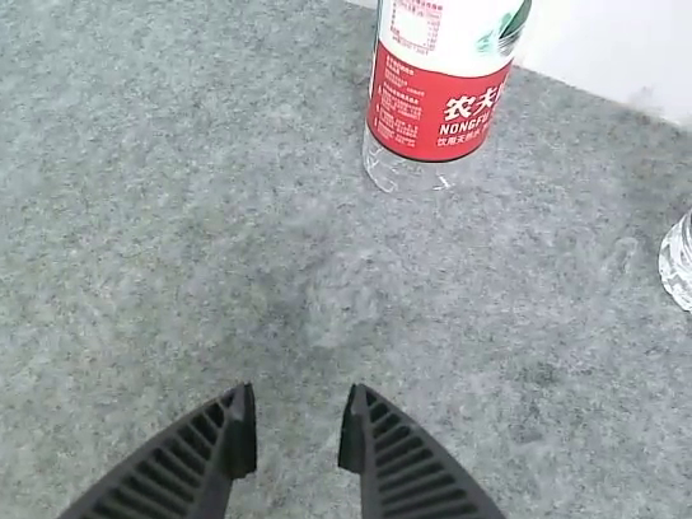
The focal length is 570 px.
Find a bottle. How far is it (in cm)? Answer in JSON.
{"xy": [408, 169], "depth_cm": 28.7}
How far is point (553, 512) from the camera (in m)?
0.239
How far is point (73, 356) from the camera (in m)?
0.274
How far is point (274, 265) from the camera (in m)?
0.296
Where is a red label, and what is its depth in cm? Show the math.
Position in the image: (439, 104)
Edges: (371, 97), (492, 115)
Span in the image = √((492 - 371)² + (115 - 97)²) = 122 px
True span ≈ 5.6 cm
Distance = focal length · true span / span in the image = 570 · 5.6 / 122 = 26.2 cm
